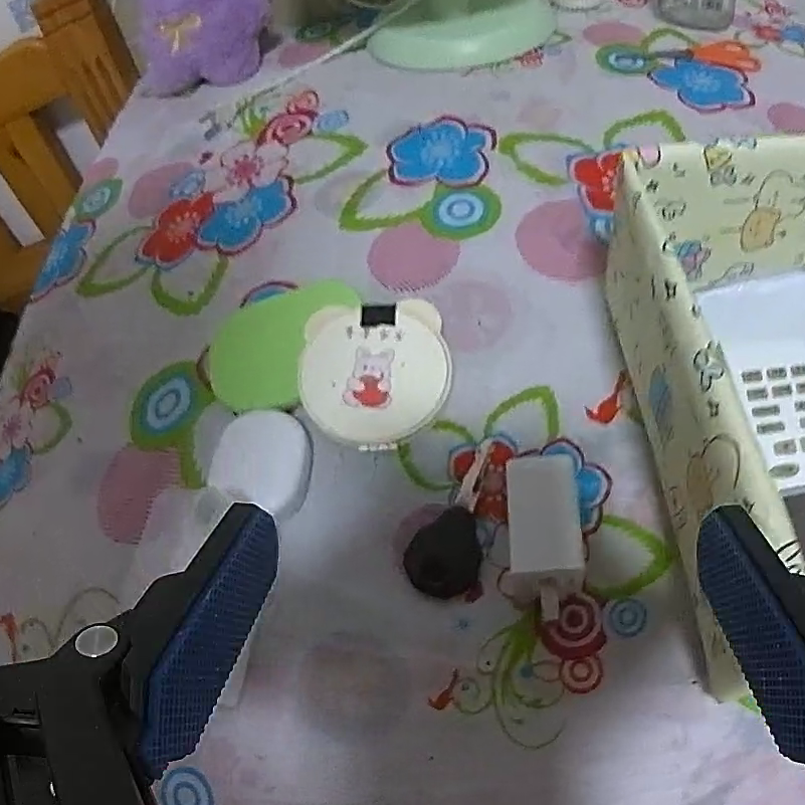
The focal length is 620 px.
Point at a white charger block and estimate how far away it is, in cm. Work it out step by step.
Location: (543, 496)
Edges: (509, 538), (582, 538)
Apparent size = 582 - 509 = 73 px
Physical size ~ 2.6 cm
Depth = focal length * physical size / apparent size = 620 * 2.6 / 73 = 22.1 cm
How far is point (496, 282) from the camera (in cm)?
33.4
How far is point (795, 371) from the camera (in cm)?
24.6
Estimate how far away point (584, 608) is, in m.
0.230
